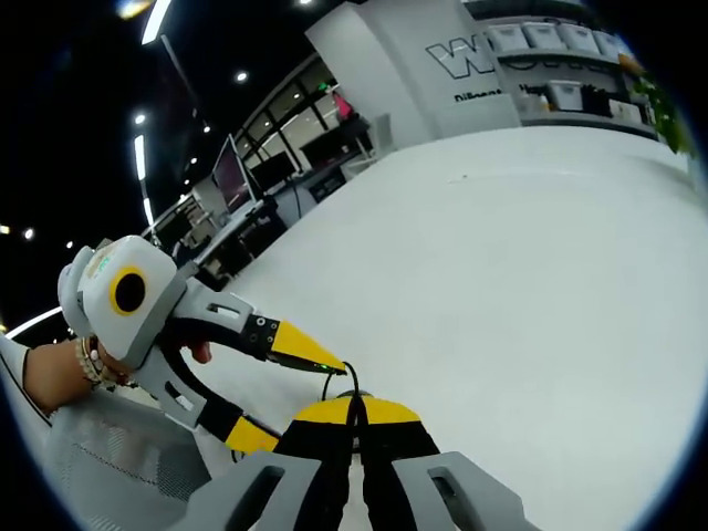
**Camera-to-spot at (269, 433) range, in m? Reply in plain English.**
Looking through the camera, the spot at (269, 433) is about 0.104 m away.

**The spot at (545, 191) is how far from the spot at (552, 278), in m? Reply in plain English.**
The straight-line distance between the spot at (552, 278) and the spot at (545, 191) is 0.189 m.

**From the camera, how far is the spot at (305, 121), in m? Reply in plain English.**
In camera coordinates, the spot at (305, 121) has a depth of 3.056 m.

